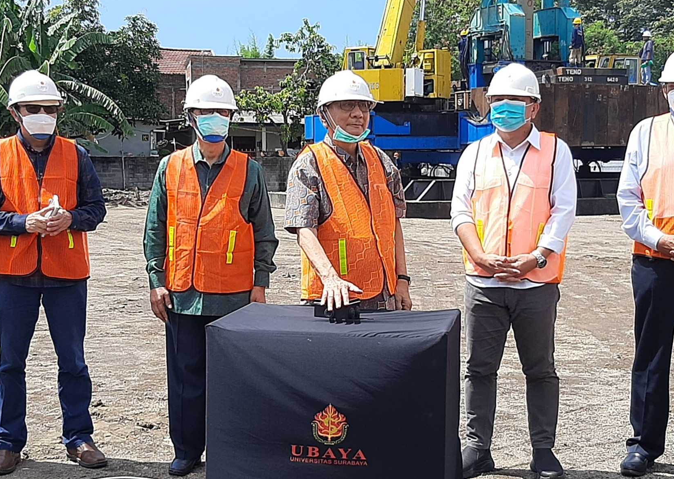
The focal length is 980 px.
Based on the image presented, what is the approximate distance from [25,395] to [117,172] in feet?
82.1

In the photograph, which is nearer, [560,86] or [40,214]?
[40,214]

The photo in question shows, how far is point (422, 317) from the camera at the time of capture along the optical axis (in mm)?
3920

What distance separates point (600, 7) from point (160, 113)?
91.1ft

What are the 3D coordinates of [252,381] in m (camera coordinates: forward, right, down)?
(3.72, -0.32, 0.54)

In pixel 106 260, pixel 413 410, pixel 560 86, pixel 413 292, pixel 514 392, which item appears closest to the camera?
pixel 413 410

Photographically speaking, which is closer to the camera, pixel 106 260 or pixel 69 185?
pixel 69 185

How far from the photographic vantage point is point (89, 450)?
497 centimetres

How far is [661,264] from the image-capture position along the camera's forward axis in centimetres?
484

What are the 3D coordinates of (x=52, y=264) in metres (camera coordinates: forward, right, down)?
(4.87, -1.43, 0.13)

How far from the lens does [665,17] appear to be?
158 ft

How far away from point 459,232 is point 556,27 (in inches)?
825

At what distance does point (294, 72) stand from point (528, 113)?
106 feet

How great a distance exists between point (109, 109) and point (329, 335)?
21414 millimetres

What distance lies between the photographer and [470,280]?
190 inches

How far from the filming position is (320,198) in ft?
14.9

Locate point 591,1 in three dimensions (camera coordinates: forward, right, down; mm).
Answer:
(52181, 13486, -12637)

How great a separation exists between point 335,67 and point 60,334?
103ft

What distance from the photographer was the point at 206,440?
3.86 m

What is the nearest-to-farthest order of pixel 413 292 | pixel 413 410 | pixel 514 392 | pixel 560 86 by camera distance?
pixel 413 410 < pixel 514 392 < pixel 413 292 < pixel 560 86

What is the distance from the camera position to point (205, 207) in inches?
191

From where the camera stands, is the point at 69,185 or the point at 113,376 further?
the point at 113,376

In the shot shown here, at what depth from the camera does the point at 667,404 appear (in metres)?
4.95
